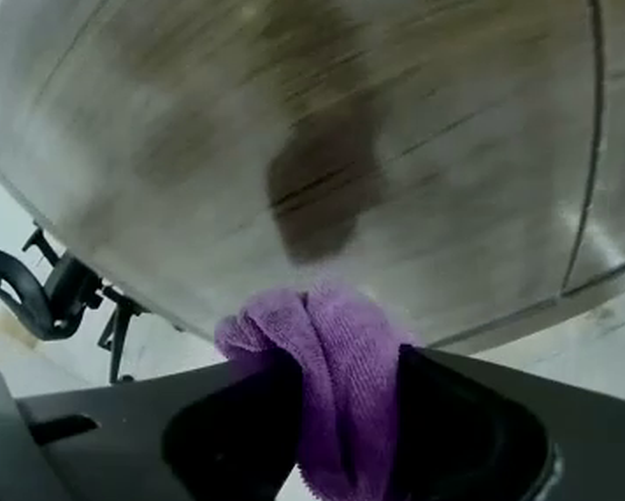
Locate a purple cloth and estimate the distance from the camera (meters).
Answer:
(334,399), 0.095 meters

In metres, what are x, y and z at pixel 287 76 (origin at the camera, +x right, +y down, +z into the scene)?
(-0.012, -0.070, 0.095)

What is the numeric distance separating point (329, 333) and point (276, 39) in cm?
11.4

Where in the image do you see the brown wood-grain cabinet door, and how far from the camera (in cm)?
(371, 32), 7.9 cm

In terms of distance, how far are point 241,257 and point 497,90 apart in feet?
0.577

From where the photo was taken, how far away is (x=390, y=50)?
3.28 inches

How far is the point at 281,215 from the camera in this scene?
0.150 m

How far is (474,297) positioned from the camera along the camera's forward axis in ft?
0.712

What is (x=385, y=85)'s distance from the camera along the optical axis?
0.308 ft

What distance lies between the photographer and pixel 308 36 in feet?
0.271

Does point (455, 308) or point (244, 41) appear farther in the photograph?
point (455, 308)

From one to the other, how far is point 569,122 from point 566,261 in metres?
0.154

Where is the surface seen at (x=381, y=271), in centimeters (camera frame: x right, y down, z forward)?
(4.9, 1.6, 18.6)

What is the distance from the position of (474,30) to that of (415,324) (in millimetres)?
245

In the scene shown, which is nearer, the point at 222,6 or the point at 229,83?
the point at 222,6

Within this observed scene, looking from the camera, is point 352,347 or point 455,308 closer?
point 352,347

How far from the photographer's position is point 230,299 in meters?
0.219

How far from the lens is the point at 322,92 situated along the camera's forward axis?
0.324ft

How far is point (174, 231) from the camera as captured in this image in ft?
0.535
